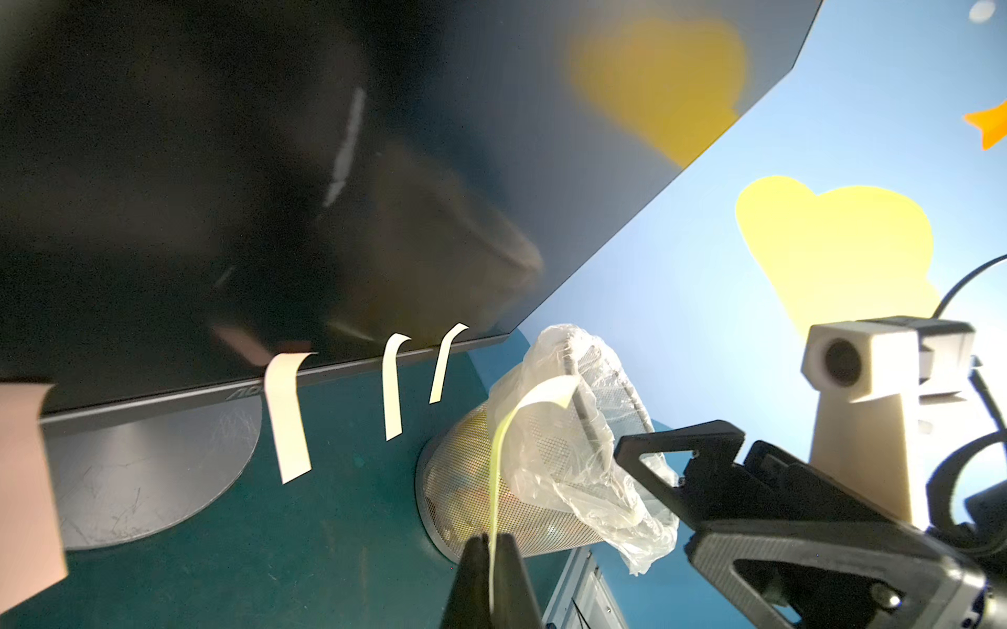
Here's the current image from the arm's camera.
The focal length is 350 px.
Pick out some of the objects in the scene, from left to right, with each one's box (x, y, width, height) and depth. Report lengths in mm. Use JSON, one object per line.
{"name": "black computer monitor", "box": [0, 0, 818, 430], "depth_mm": 90}
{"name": "mesh trash bin", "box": [415, 326, 263, 246], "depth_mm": 330}
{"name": "clear plastic bag", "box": [487, 325, 191, 249], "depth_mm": 334}

